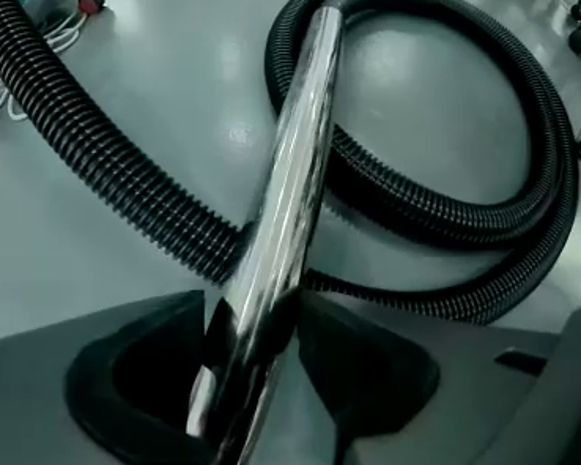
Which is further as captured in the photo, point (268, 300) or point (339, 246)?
point (339, 246)

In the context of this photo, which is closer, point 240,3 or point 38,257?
point 38,257

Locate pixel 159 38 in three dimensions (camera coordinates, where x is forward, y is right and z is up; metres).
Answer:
(0.225, -0.175, 0.262)

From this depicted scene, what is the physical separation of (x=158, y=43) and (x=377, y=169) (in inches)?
12.58

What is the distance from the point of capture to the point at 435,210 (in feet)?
0.600

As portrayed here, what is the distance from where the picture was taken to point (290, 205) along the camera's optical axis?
111 mm

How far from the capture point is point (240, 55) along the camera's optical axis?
0.740 feet

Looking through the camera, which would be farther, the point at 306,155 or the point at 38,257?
the point at 38,257

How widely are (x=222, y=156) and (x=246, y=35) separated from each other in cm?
18.2

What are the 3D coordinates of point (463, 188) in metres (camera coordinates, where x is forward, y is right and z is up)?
(0.219, 0.176, 0.036)

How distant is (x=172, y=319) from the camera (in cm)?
6.8

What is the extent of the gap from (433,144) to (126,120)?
0.333 m

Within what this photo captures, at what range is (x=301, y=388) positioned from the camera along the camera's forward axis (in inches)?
6.96

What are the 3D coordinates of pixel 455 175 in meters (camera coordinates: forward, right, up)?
(0.220, 0.169, 0.049)

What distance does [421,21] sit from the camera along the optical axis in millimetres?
264

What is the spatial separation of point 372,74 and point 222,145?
7.56 inches

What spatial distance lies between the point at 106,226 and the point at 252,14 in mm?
331

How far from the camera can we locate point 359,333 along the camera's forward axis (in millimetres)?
67

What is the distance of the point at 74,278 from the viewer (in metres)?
0.173

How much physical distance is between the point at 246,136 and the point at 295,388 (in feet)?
0.713

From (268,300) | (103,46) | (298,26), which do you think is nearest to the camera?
(268,300)

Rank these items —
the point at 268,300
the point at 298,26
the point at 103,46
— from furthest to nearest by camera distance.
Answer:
1. the point at 103,46
2. the point at 298,26
3. the point at 268,300

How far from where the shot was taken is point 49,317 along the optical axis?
0.535ft
